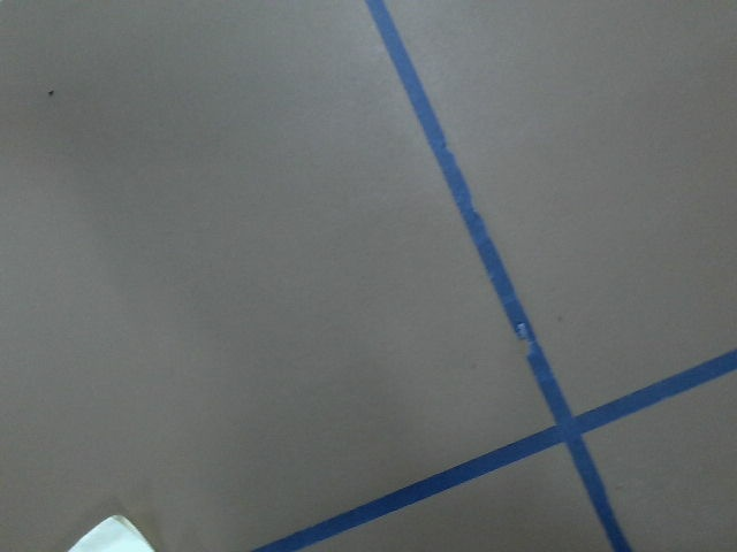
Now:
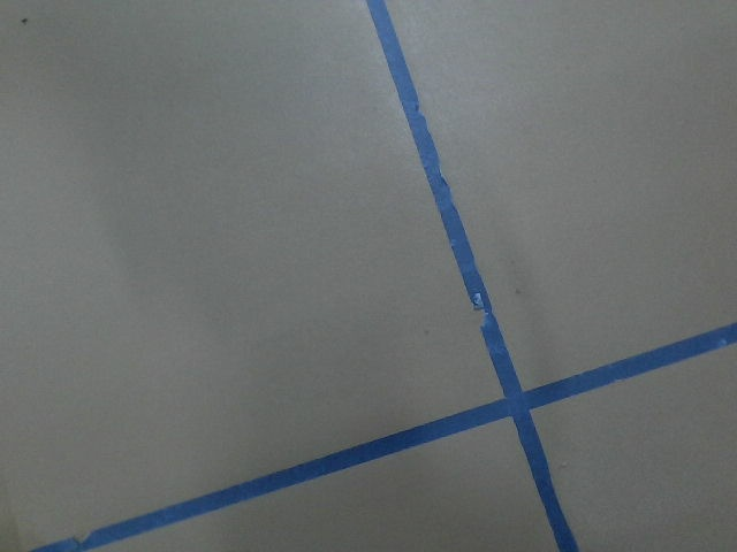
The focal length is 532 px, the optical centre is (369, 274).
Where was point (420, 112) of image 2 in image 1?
[448, 149]
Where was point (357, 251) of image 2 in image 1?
[398, 290]
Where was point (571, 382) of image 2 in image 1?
[621, 404]
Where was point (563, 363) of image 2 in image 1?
[611, 386]
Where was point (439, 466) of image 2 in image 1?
[497, 495]
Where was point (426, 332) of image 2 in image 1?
[473, 366]
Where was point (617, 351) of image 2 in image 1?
[664, 370]
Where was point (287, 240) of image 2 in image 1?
[328, 286]
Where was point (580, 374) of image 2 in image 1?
[629, 395]
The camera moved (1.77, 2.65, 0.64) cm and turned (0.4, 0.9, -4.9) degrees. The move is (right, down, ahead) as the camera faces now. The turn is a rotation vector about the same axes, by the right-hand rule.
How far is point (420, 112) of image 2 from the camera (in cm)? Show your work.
Same point in image 1: (448, 149)
Lens distortion: small
Corrected for the turn = (448, 149) rotated by (-0.4, -0.9, 4.9) degrees = (450, 160)
Disparity in y = 160 - 112 = 48 px
Pixels from centre = 160 - 274 = -114 px
Depth = (focal length * move down - pixels from centre * move ahead) / disparity = (532 * 2.65 - (-114) * 0.64) / 48 = (1409.8 - (-72.96)) / 48 = 1482.76 / 48 = 30.9 cm
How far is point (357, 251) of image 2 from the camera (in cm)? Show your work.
Same point in image 1: (398, 290)
Lens distortion: small
Corrected for the turn = (398, 290) rotated by (-0.4, -0.9, 4.9) degrees = (388, 296)
Disparity in y = 296 - 251 = 45 px
Pixels from centre = 296 - 274 = 22 px
Depth = (focal length * move down - pixels from centre * move ahead) / disparity = (532 * 2.65 - 22 * 0.64) / 45 = (1409.8 - 14.08) / 45 = 1395.72 / 45 = 31.0 cm
